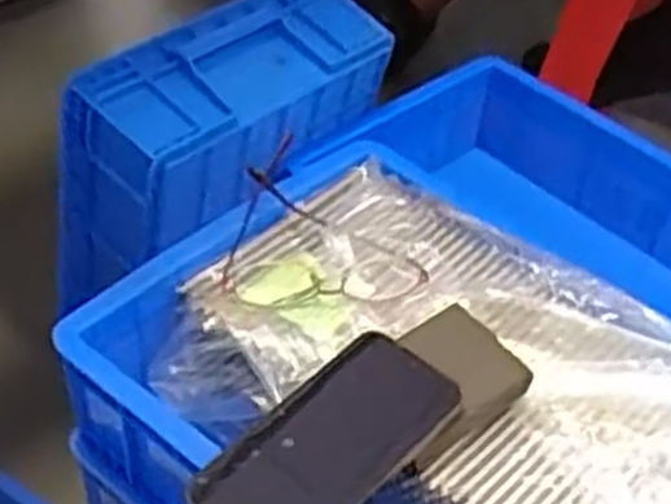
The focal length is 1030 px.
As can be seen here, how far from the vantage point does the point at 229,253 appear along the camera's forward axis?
70.9cm

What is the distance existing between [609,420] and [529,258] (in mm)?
120

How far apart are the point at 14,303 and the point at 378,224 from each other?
0.563 meters

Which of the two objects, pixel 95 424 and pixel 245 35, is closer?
pixel 95 424

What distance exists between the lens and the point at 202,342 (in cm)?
65.1

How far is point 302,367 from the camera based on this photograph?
25.27 inches

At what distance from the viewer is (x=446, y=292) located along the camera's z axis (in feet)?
2.266

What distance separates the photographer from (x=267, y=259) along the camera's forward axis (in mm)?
694

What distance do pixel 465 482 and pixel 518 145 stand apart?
56.9cm

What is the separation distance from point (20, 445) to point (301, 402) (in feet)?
1.898

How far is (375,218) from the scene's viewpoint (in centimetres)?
73.9

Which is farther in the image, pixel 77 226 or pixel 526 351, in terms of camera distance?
pixel 77 226

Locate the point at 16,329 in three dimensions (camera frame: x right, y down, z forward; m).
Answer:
(-0.346, 0.085, 1.108)

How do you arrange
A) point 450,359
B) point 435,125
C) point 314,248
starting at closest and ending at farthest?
point 450,359 → point 314,248 → point 435,125

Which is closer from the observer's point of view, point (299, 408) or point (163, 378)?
point (299, 408)

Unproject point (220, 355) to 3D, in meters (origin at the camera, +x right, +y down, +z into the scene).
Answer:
(-0.073, 0.066, 0.653)

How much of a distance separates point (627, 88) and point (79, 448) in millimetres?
857

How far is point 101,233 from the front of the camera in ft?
3.016

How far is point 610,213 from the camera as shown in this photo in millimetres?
1057

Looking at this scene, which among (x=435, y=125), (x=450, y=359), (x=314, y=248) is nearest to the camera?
(x=450, y=359)

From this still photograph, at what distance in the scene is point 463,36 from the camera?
1638 millimetres

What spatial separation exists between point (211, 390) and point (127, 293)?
0.083 m

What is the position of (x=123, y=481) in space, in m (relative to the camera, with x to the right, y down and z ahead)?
(-0.139, 0.150, 0.662)
